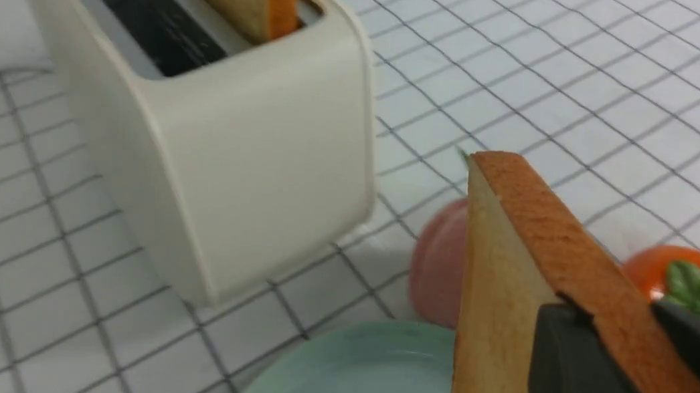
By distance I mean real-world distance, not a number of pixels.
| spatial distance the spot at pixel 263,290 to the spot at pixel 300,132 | 11.7 cm |
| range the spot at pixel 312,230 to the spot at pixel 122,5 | 15.8 cm |
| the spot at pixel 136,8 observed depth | 31.9 cm |
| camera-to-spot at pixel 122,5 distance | 31.2 cm |
